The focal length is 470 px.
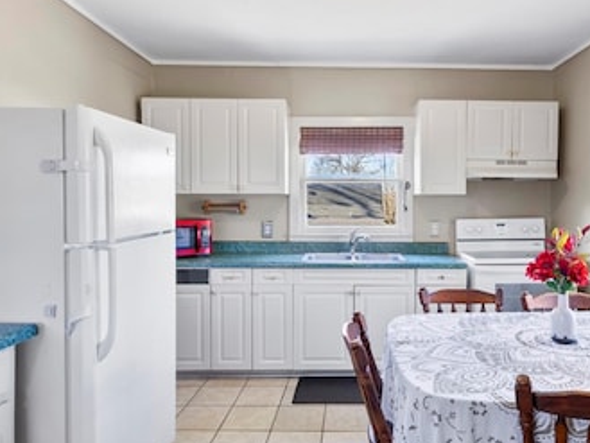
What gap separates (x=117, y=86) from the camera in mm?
3584

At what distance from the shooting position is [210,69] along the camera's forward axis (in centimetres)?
408

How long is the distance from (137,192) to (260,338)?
1779 mm

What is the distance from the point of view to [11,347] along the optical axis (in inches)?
68.1

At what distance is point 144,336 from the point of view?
89.3 inches

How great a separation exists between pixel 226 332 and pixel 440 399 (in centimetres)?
244

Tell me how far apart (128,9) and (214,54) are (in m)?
0.92

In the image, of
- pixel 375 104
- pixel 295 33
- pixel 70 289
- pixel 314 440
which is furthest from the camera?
pixel 375 104

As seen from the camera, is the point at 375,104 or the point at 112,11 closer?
the point at 112,11

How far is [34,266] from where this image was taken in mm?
1794

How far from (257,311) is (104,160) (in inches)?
76.0

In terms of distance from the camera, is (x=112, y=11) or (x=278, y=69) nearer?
(x=112, y=11)

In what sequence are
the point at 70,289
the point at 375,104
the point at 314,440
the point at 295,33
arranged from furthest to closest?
the point at 375,104, the point at 295,33, the point at 314,440, the point at 70,289

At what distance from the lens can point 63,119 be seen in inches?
69.1

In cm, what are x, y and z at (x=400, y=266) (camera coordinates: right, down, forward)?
(79, 32, 339)

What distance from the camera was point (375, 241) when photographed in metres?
3.99

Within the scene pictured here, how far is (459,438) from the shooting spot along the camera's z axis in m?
1.28

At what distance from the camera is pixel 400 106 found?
12.9 feet

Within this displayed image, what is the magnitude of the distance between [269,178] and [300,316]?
1128 mm

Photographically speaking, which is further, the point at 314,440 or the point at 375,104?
the point at 375,104

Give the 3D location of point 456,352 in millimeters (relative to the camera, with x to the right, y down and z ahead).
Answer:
(613, 489, 1733)

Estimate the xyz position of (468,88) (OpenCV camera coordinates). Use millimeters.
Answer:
(1506, -1140, 3875)

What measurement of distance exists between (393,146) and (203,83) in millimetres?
1690
